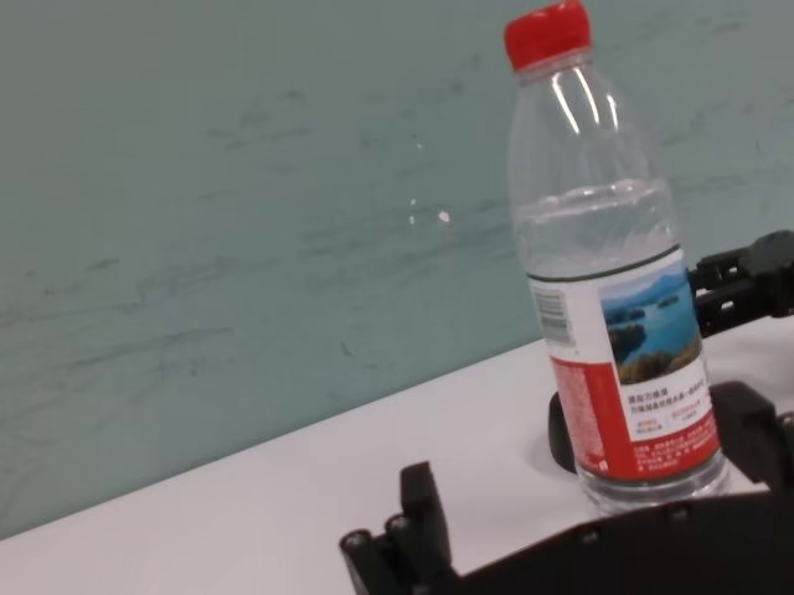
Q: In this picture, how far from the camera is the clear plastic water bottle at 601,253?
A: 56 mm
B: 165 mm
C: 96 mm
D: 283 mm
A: D
